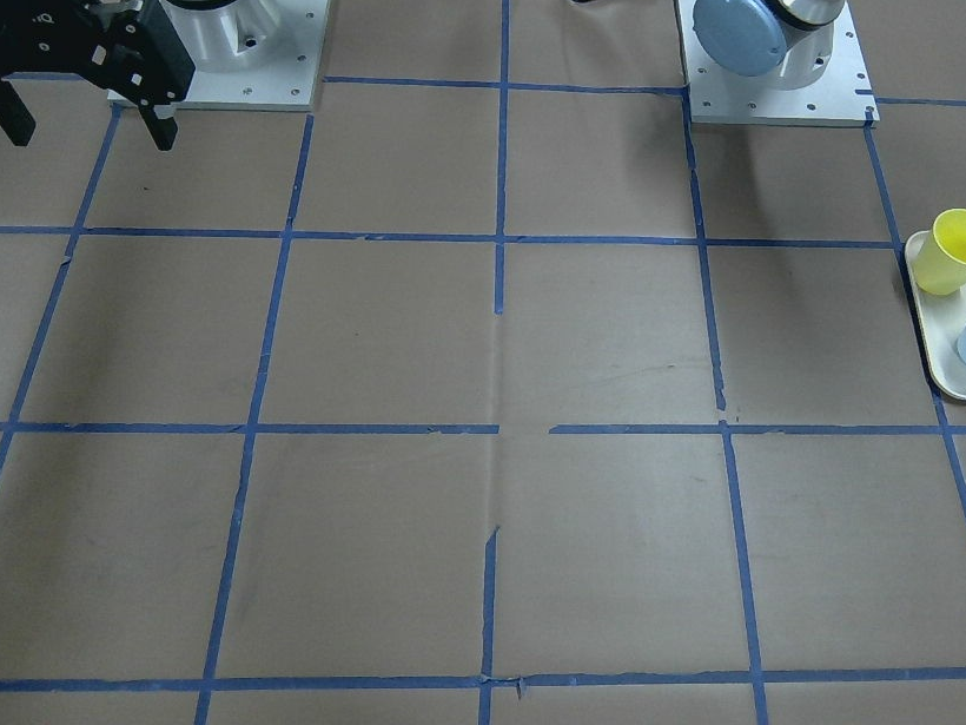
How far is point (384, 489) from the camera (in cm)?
81.4
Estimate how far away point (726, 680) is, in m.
0.74
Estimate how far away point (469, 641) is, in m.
0.74
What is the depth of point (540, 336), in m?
0.90
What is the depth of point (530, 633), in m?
0.76
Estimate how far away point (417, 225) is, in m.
0.97
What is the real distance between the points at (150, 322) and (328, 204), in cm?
23.7
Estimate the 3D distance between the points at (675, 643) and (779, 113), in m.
0.67
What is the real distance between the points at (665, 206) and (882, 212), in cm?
27.3
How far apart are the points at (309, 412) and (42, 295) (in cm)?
33.8
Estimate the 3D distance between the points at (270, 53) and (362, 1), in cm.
16.0
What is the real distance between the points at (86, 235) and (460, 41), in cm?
52.8
